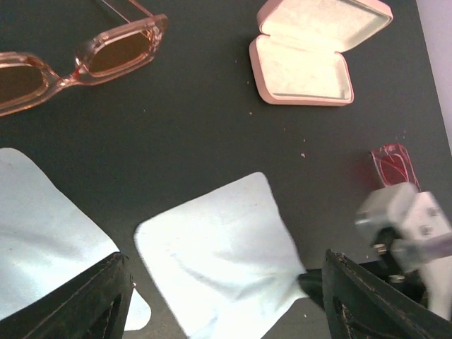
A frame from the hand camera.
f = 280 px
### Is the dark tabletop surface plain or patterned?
Mostly plain, with a few small specks

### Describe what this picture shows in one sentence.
A robot gripper's dark fingers reach over a dark tabletop holding two pale cloths, a pair of glasses with tinted lenses, an open pink case and a red item, with another gripper at the right.

### how far from the point near (x=392, y=164) are the gripper tips right now
I need it in mm.
365

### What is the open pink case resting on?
The dark tabletop

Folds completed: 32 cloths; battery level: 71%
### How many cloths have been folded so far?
32 cloths

